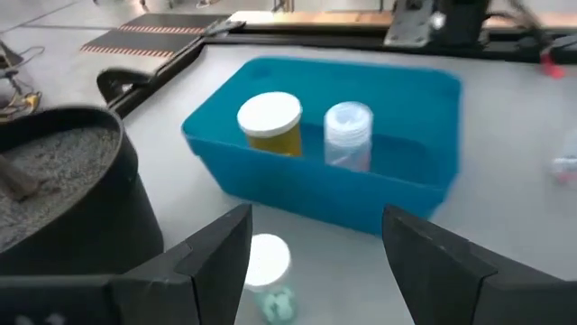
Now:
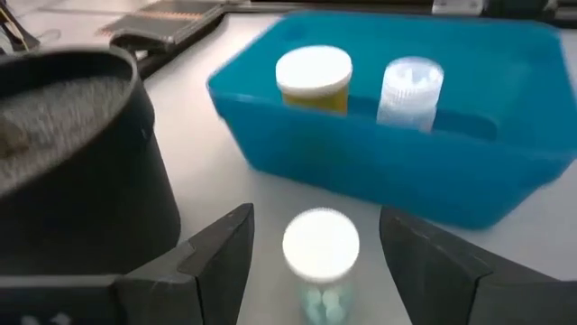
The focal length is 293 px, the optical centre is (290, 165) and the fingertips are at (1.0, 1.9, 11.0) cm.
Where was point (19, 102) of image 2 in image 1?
[26, 152]
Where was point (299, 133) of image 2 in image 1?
[258, 168]
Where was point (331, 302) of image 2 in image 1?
[282, 304]
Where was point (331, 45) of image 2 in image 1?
[283, 91]
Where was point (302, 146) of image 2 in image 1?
[262, 177]
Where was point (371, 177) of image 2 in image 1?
[316, 201]
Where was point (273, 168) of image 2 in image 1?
[242, 194]
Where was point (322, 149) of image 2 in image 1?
[277, 180]
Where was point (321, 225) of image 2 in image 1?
[264, 245]
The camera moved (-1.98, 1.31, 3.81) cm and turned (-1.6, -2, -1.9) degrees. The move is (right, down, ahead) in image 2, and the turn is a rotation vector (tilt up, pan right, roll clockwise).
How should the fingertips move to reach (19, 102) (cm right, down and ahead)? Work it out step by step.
In image 1: (26, 152)
Lens distortion: small
Corrected for the turn = (26, 152) rotated by (1.6, 2, 1.9) degrees = (44, 136)
Shift in y = 136 − 102 = 34 px
Pixels from centre = 136 − 165 = -29 px
Depth = (focal length × move down − pixels from centre × move ahead) ÷ shift = (293 × 1.31 − (-29) × 3.81) ÷ 34 = (383.83 − (-110.49)) ÷ 34 = 494.32 ÷ 34 = 14.5 cm
Right of the camera ≈ -13.6 cm
Down from the camera ≈ -3.1 cm
Offset = (right, down, depth) − fingertips = (-13.6, -3.1, 14.5) − (1.0, 1.9, 11.0) = (-14.6, -5.0, 3.5) cm
Would closing now pinch that exact spot? no
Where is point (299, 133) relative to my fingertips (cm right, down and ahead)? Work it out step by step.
In image 1: (258, 168)
Lens distortion: small
Corrected for the turn = (258, 168) rotated by (1.6, 2, 1.9) degrees = (268, 159)
Shift in x = 268 − 299 = -31 px
Pixels from centre = 268 − 290 = -22 px
Depth = (focal length × move right − pixels from centre × move ahead) ÷ shift = (293 × (-1.98) − (-22) × 3.81) ÷ (-31) = (-580.14 − (-83.82)) ÷ (-31) = -496.32 ÷ (-31) = 16.0 cm
Right of the camera = (x − centre x) × depth ÷ focal length = (299 − 290) × 16.0 ÷ 293 = 0.5 cm
Down from the camera = (y − centre y) × depth ÷ focal length = (133 − 165) × 16.0 ÷ 293 = -1.7 cm
Offset = (right, down, depth) − fingertips = (0.5, -1.7, 16.0) − (1.0, 1.9, 11.0) = (-0.5, -3.6, 5.0) cm
Would closing now pinch that exact spot? no
